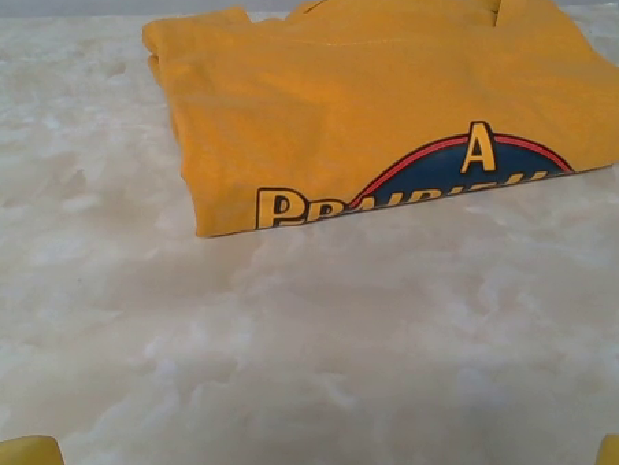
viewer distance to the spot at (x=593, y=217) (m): 0.25
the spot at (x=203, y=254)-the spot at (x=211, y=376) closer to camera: spot at (x=211, y=376)
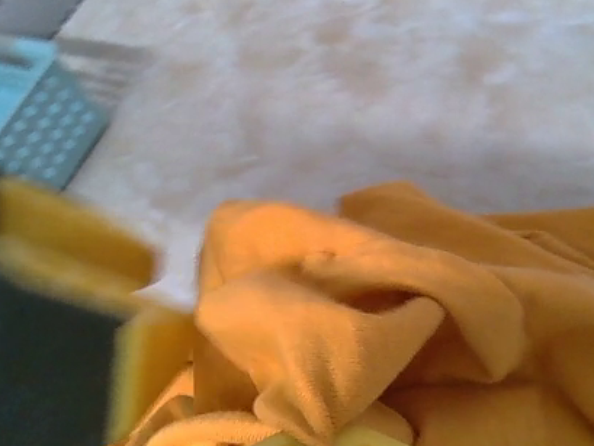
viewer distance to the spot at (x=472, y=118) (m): 0.39
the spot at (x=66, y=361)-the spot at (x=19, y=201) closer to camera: spot at (x=66, y=361)
